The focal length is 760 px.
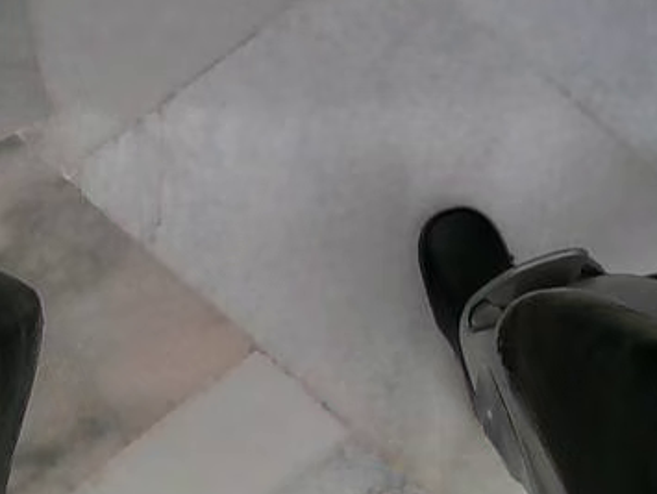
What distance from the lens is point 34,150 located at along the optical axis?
64.5 cm

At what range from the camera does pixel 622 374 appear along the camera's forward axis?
79 millimetres

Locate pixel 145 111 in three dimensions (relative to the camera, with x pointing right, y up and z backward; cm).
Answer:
(-15.8, 11.6, -63.5)

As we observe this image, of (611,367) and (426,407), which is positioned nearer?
(611,367)

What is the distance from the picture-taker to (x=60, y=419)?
0.67m

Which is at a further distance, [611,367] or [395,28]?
[395,28]

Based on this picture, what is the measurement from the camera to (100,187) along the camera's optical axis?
0.64 meters

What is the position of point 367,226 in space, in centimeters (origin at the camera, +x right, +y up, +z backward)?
(3.1, 1.6, -63.6)

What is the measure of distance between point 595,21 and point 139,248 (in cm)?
41.3

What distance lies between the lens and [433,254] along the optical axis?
2.023 feet

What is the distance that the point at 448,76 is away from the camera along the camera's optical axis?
62.2 cm

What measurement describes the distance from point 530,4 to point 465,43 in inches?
2.21

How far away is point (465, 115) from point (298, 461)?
12.89 inches

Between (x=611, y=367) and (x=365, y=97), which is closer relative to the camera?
(x=611, y=367)

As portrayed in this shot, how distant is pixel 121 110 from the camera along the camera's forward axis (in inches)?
25.03

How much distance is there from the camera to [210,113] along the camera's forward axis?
632mm

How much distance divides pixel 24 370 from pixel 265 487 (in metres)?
0.61

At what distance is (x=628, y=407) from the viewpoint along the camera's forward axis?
0.08 meters

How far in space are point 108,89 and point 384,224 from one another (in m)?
0.26

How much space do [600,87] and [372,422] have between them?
32.8 centimetres

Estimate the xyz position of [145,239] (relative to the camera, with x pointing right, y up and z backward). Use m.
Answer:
(-0.162, 0.006, -0.647)
